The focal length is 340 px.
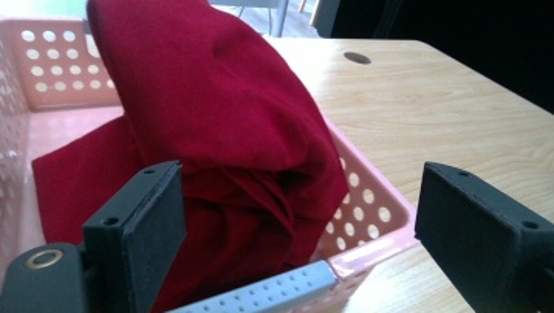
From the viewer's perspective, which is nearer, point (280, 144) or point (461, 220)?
point (461, 220)

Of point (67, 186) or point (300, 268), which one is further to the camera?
point (67, 186)

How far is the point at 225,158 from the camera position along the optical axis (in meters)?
0.112

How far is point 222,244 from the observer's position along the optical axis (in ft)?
0.608

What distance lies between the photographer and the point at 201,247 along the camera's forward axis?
0.610ft

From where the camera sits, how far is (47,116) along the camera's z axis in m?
0.310

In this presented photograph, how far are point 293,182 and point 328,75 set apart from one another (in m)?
0.367

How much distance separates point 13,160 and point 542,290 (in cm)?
28.9

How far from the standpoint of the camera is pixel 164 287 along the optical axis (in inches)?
7.16

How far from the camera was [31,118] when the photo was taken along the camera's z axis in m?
0.303

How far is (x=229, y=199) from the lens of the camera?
6.82 inches

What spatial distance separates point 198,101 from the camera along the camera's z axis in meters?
0.115

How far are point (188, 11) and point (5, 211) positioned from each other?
16.9cm

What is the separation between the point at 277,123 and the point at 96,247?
0.095 metres

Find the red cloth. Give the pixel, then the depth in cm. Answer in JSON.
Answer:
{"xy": [214, 121], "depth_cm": 11.4}

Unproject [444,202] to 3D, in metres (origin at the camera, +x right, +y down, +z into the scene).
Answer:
(0.043, 0.012, 0.087)

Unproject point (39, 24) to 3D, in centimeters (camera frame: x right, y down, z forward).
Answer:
(-20.2, -11.3, 28.2)

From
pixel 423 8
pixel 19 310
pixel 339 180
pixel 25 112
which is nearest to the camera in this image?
pixel 19 310
